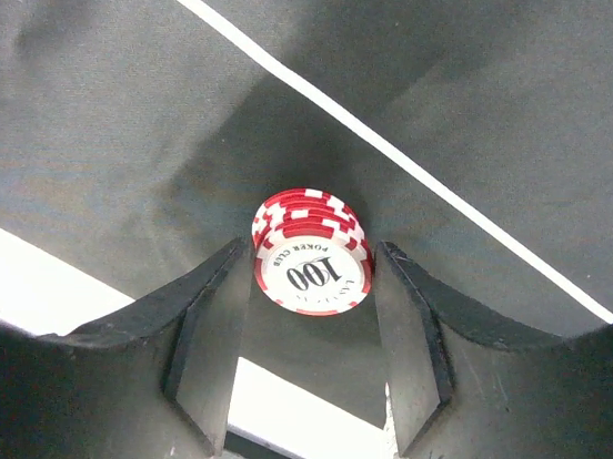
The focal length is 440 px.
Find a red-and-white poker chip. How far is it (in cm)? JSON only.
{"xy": [314, 258], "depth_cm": 14.0}
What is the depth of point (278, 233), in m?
0.14
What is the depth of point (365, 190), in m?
0.15
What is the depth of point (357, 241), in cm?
13.9
